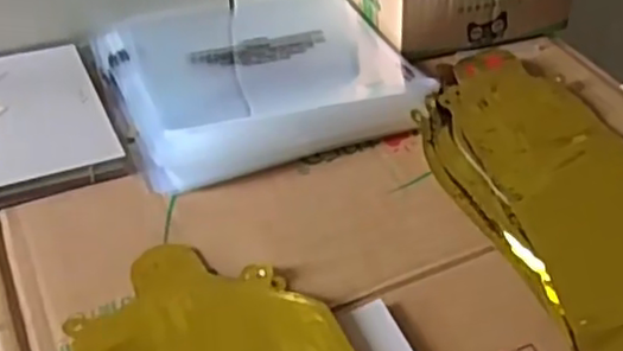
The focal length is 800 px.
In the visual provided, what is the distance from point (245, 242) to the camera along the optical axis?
1.759 feet

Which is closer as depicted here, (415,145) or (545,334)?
(545,334)

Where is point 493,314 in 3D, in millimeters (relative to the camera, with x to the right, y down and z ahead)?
(110, 85, 473)

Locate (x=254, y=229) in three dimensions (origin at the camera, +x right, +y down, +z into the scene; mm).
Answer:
(-37, 36, 546)

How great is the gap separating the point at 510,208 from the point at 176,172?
23.5cm

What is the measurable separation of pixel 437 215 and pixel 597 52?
50.5cm

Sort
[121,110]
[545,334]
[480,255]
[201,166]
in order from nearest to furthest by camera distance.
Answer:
[545,334]
[480,255]
[201,166]
[121,110]

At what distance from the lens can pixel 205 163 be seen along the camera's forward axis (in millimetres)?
580

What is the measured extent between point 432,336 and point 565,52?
362 millimetres

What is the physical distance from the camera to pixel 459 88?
0.658m

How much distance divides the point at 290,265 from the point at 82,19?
33.6cm

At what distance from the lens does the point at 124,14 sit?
0.734 meters

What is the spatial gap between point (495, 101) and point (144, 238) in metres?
0.299

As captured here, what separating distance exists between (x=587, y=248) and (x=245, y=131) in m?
0.256

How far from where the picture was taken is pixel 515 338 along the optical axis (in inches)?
18.07

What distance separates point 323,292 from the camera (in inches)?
19.46

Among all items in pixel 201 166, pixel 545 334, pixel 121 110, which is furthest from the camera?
pixel 121 110

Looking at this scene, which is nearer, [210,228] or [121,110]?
[210,228]

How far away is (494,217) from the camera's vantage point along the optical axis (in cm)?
53.9

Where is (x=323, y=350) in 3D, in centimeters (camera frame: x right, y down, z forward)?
(0.8, 9.8, 45.2)

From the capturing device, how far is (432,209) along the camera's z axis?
1.808 ft

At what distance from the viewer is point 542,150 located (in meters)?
0.600

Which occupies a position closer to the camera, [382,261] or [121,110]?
[382,261]
